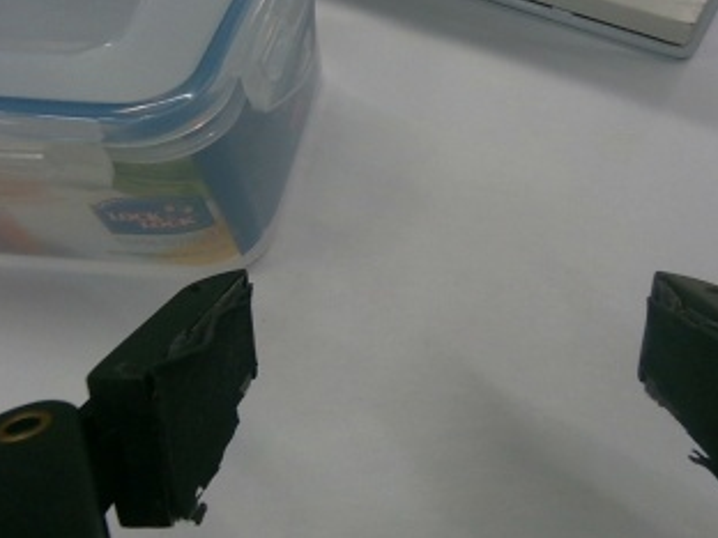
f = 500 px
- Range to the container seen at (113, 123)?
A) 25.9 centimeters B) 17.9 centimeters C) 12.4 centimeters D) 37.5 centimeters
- C
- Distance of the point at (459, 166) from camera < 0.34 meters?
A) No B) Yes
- B
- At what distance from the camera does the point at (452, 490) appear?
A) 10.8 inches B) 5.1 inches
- B
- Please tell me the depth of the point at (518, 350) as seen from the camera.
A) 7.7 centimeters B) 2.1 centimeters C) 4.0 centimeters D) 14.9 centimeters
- D
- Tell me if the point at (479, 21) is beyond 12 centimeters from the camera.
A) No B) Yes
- B
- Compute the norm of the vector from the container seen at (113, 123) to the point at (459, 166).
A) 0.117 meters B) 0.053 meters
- A
